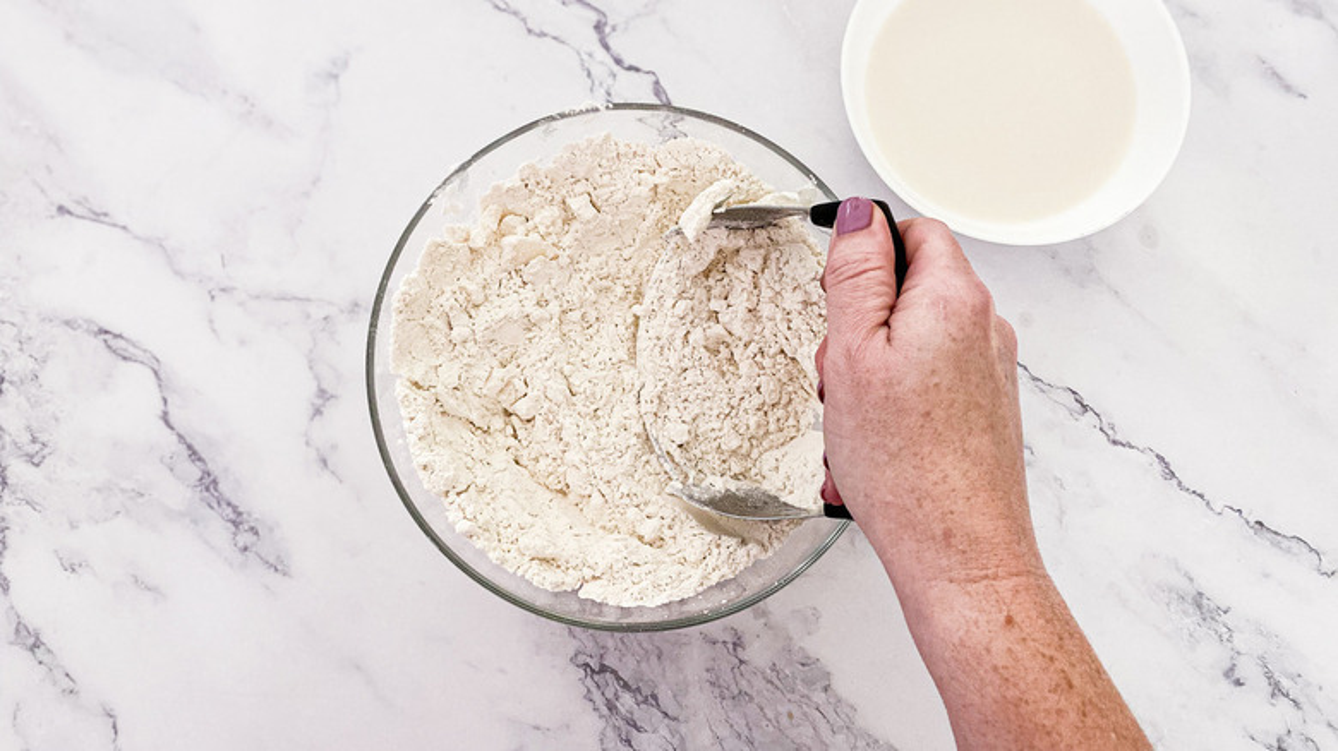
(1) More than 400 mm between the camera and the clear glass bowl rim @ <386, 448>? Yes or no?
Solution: Yes
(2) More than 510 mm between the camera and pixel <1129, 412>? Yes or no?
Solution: Yes
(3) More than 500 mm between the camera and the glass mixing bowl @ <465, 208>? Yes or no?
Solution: Yes
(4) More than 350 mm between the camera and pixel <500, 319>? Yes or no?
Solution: Yes
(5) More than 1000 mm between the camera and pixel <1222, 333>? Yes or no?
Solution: No
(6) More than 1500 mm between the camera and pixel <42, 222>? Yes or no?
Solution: No
